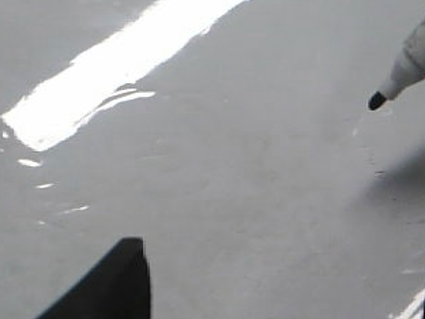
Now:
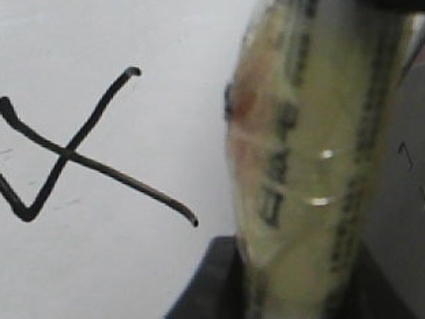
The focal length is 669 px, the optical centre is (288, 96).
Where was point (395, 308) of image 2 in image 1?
on the gripper
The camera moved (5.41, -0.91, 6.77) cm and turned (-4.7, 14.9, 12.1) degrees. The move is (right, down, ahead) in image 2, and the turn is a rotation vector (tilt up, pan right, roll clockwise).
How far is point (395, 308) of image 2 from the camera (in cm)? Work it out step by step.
In image 1: it moves with the camera, so can't triangulate
Depth by eye ≈ 9.1 cm
